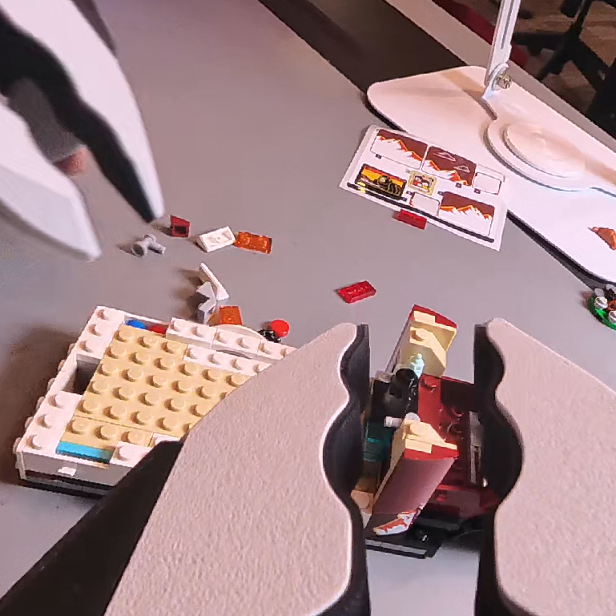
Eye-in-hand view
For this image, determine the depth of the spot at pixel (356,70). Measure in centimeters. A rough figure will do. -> ~49 centimeters.
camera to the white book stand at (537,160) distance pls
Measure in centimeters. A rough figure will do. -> ~43 centimeters.
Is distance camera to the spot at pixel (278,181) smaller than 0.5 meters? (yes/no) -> Yes.
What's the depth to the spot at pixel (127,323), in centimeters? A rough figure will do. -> ~25 centimeters.
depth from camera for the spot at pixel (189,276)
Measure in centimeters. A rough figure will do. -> ~30 centimeters.
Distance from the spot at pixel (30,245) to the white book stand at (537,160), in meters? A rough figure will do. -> ~0.31 meters.
